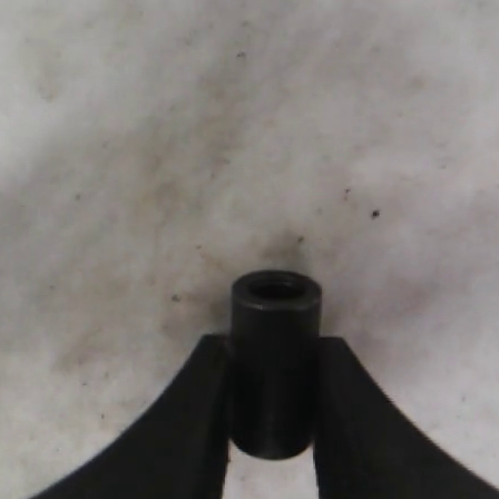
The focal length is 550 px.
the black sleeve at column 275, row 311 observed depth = 0.10 meters
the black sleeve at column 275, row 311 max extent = 0.04 meters
